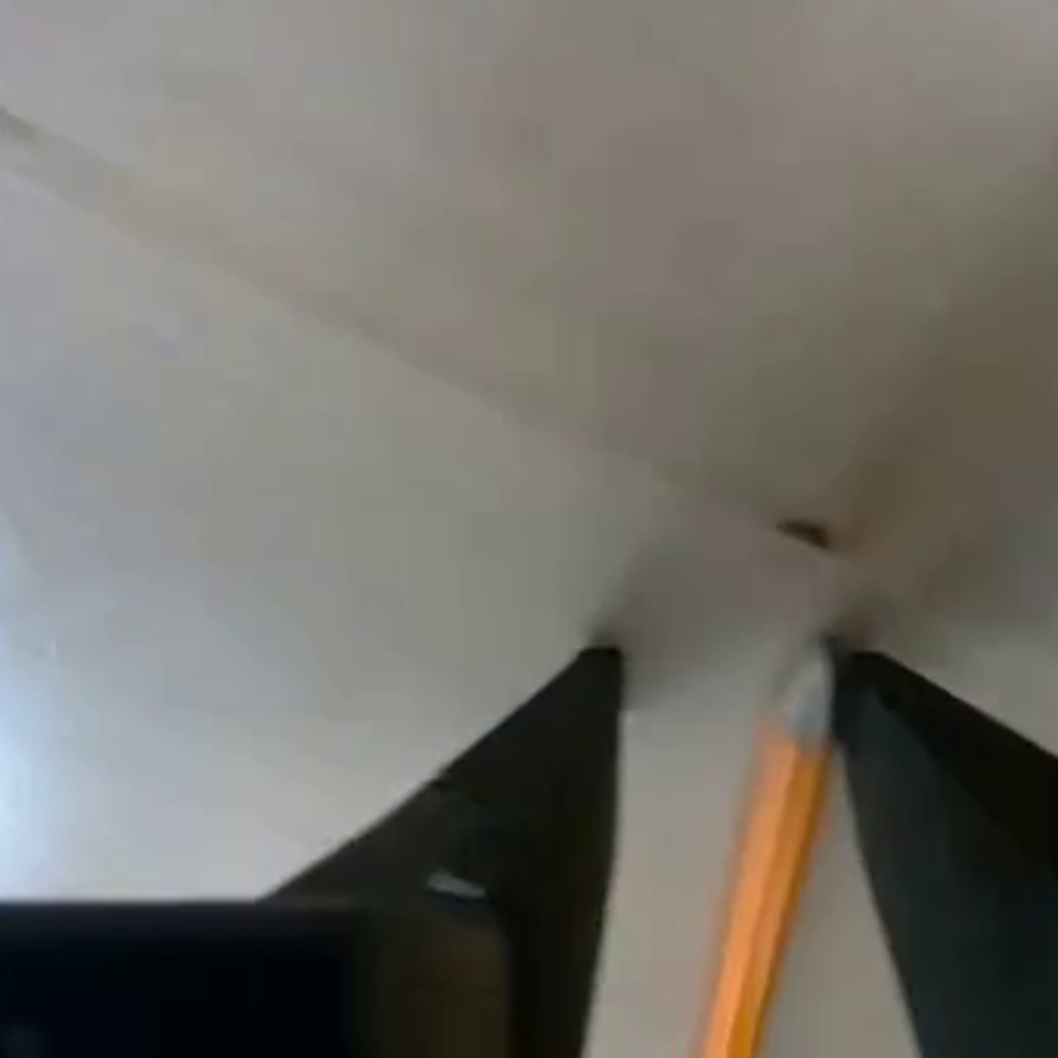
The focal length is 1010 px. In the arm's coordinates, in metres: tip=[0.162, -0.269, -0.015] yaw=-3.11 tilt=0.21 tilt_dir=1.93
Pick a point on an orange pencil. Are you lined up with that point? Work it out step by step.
Orange pencil: at (764, 895)
Where the gripper would land: (751, 707)
Offset right in the image ≈ 0.003 m
Offset up in the image ≈ -0.030 m
Image right, in the arm's axes = (cos(yaw), sin(yaw)) = (cos(-3.11), sin(-3.11)) = (-1.000, -0.032)
Image up, in the arm's axes = (-sin(yaw), cos(yaw)) = (0.032, -1.000)
Move = offset right * image right + offset up * image up = 0.003 * (-1.000, -0.032) + (-0.030) * (0.032, -1.000) = (-0.004, 0.030) m
Target = tip + move = (0.162, -0.269) + (-0.004, 0.030) = (0.158, -0.239) m
Length of the move = sqrt((-0.004)^2 + 0.030^2) = 0.030 m
Lined up (within 0.02 m)? 0.030 >= 0.02, so no
